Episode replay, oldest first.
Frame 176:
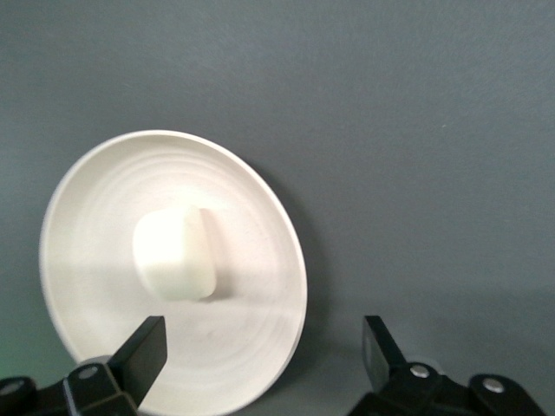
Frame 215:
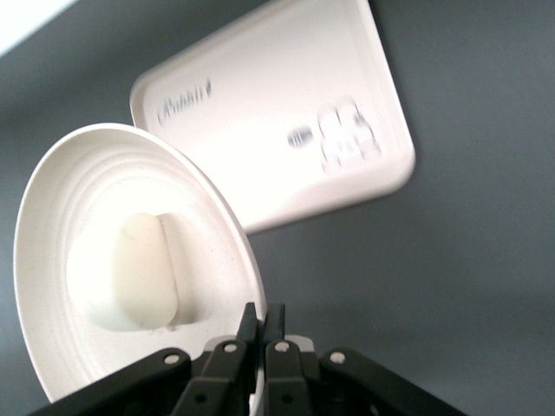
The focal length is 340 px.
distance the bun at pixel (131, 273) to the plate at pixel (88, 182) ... 73 millimeters
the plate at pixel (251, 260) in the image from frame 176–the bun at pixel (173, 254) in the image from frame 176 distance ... 54 millimeters
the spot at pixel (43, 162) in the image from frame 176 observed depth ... 271 millimeters
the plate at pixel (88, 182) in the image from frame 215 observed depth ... 193 millimeters
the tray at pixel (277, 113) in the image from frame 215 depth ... 358 millimeters
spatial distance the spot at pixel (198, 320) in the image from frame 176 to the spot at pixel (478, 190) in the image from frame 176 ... 209 millimeters
